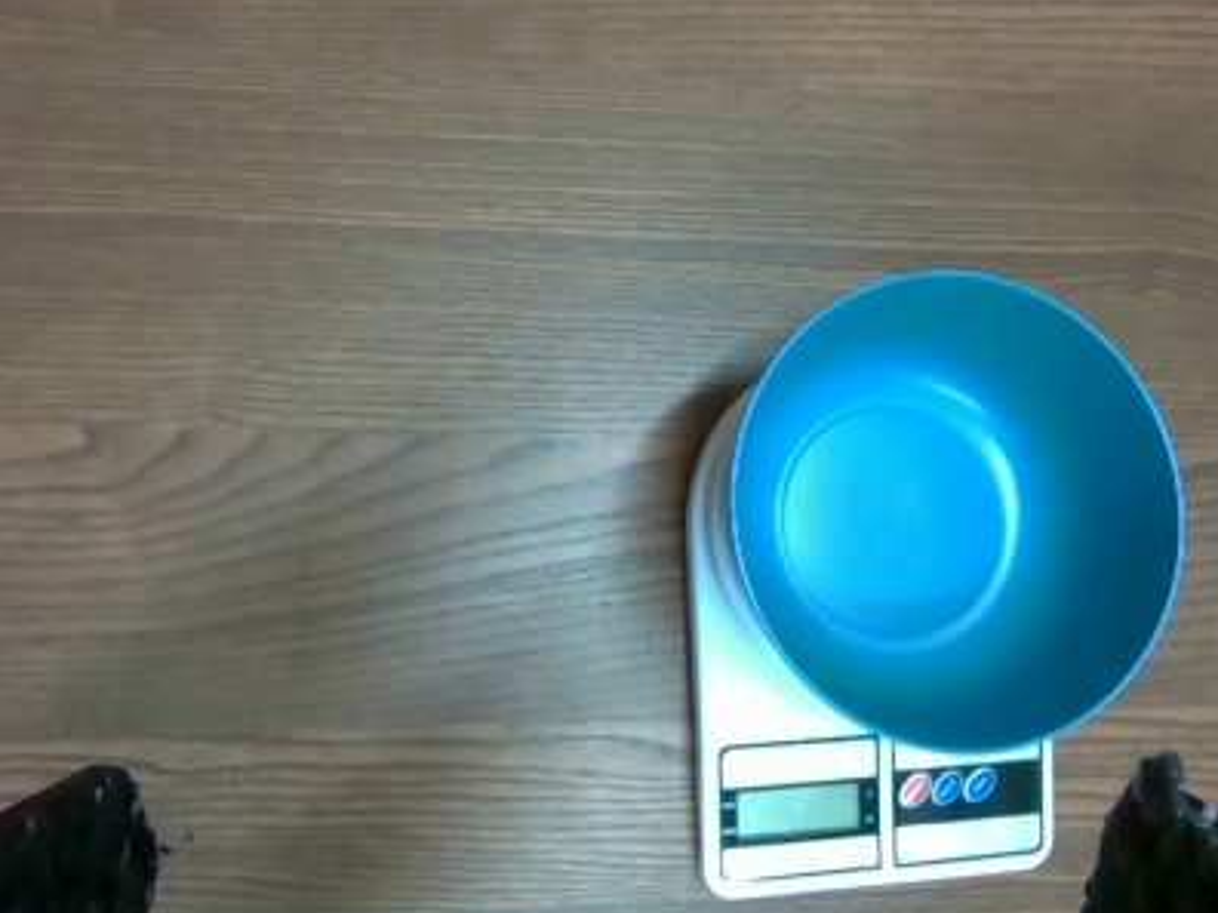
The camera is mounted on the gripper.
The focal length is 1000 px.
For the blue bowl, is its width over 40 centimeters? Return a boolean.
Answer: false
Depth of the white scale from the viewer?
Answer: 40.5 centimeters
